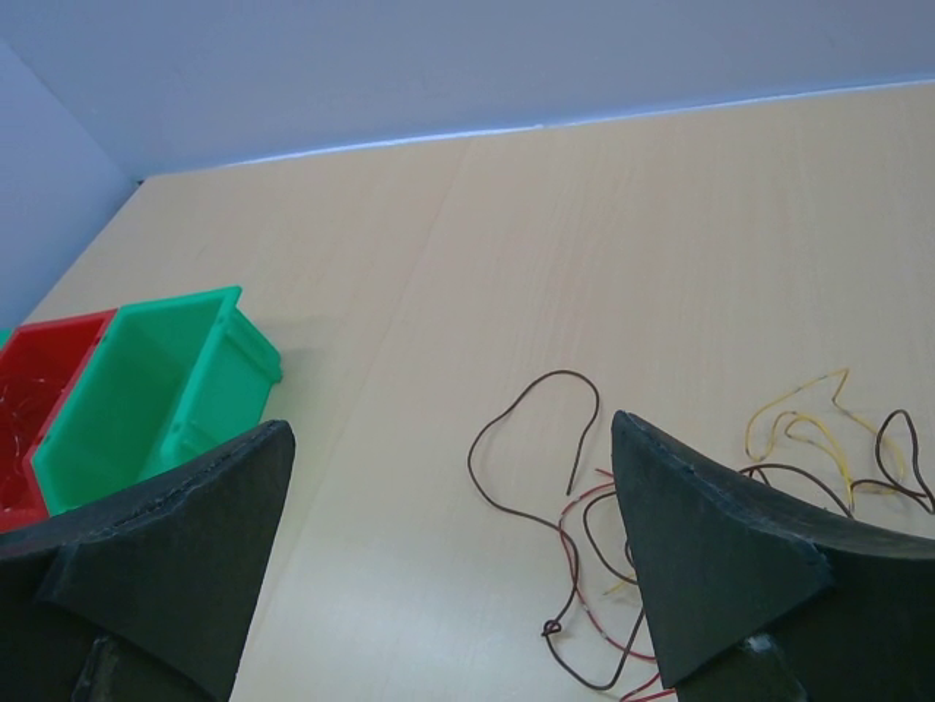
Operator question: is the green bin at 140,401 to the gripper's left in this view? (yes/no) yes
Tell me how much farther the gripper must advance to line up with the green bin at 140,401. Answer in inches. 7.5 inches
